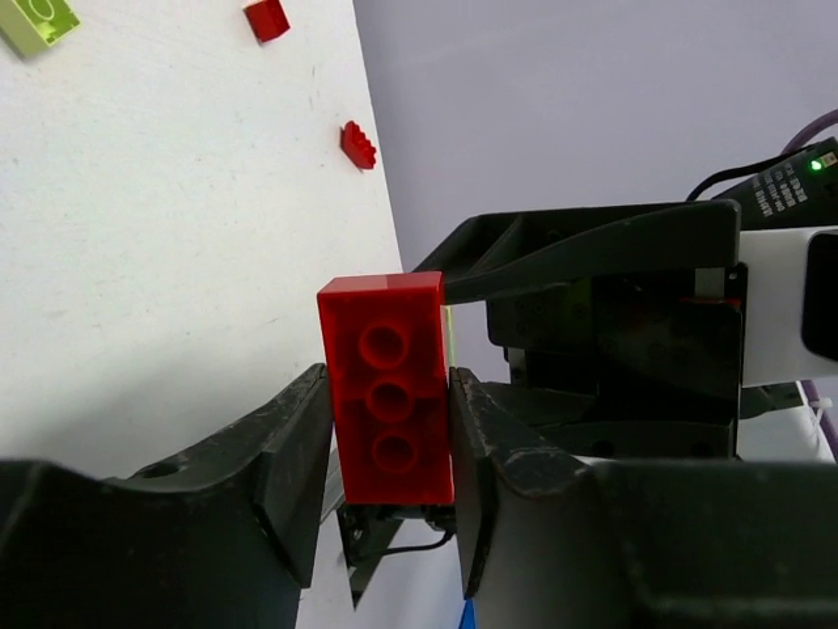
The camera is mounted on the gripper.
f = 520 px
Is the gripper's right side, from the camera's view, the side facing the green brick near (33, 25)?
A) no B) yes
Answer: A
Cropping steadily from the right border, which object starts losing pixels first: the red lego near (380, 320) or the green brick near (33, 25)?
A) the red lego B) the green brick
Answer: A
Would the red lego near (380, 320) need a longer hook than the green brick near (33, 25) to pull it in to the camera?
A) no B) yes
Answer: A
